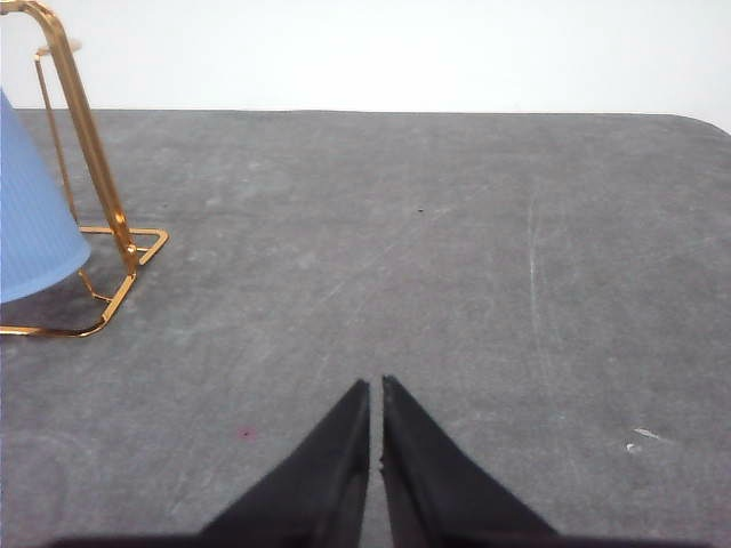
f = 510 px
From the viewpoint of this photo, pixel [310, 174] is 51.7 centimetres away.
The distance between the lens and pixel [488, 373] is 28.7 centimetres.
Measured from the camera, the farther of pixel [354, 325] and pixel [356, 159] is pixel [356, 159].
The depth of pixel [666, 54] is 63.1 centimetres.
